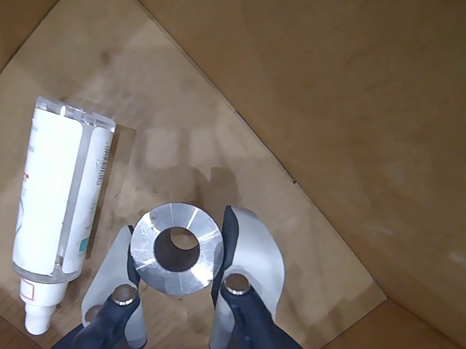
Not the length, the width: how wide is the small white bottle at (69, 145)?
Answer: 3.7cm
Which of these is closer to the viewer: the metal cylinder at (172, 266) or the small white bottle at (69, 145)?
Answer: the metal cylinder
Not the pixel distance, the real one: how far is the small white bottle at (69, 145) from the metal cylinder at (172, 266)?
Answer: 7.8cm
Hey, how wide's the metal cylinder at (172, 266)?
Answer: 3.6cm
